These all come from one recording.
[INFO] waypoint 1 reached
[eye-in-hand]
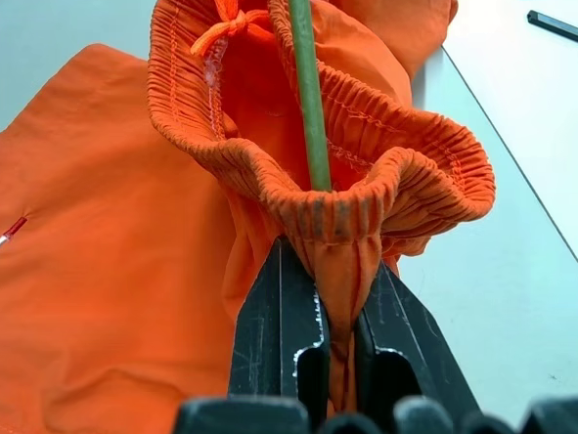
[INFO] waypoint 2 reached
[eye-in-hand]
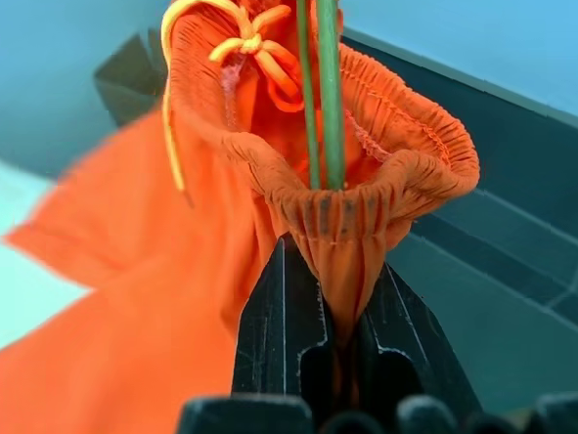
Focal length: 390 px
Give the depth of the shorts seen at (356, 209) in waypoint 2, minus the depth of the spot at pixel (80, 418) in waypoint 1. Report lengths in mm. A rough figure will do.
-109 mm
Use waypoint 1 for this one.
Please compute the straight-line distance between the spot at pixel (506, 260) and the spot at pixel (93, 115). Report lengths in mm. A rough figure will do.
279 mm
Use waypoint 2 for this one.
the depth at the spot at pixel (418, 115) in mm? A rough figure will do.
100 mm
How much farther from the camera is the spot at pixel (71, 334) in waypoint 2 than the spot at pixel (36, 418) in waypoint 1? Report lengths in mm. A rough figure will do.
36 mm
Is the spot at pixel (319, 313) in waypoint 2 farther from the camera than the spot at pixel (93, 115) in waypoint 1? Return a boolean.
false
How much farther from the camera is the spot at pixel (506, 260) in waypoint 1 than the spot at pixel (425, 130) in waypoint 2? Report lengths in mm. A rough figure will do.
164 mm
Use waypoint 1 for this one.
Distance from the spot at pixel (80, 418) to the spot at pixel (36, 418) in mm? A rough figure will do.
17 mm
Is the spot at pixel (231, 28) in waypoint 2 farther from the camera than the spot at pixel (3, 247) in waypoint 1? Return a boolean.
false
